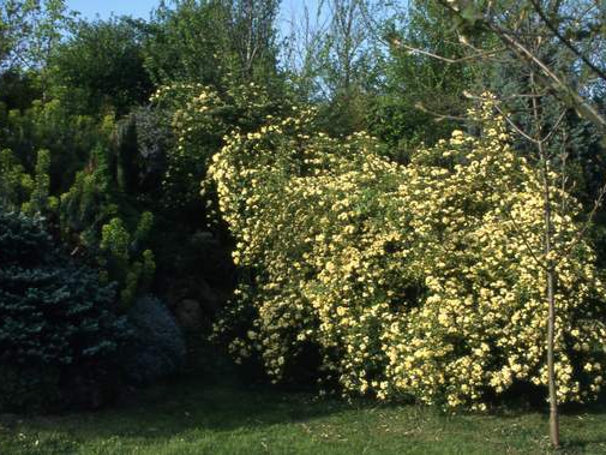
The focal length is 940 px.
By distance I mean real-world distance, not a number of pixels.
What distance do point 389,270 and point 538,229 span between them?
4.33 feet

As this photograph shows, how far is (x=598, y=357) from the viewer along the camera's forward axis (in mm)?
8036

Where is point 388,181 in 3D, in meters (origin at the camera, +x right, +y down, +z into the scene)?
(0.80, -0.43, 8.81)

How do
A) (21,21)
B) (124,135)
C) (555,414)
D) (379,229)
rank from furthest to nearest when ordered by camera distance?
(21,21) > (124,135) > (379,229) > (555,414)

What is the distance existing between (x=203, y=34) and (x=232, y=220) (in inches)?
220

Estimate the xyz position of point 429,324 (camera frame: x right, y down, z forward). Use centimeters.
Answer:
(101, 78, 758)

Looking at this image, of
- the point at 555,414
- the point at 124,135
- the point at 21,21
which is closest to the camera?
the point at 555,414

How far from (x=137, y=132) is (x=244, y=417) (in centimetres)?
514

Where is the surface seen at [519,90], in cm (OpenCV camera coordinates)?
(277, -175, 1207)

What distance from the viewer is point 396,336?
7.68 metres

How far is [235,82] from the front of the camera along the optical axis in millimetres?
12494

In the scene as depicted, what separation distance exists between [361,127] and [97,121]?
3796 millimetres

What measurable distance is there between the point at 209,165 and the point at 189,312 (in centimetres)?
194

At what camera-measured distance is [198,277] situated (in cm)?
1028

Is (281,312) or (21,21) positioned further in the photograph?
(21,21)

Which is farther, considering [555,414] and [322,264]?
[322,264]

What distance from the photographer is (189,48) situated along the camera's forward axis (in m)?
13.7

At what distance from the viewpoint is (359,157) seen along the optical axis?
31.9 ft

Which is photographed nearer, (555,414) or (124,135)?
(555,414)

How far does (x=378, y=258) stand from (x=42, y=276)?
285 cm

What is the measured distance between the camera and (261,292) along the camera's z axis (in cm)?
914

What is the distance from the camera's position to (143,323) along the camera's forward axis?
8393 millimetres

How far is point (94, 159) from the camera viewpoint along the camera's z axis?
999 cm
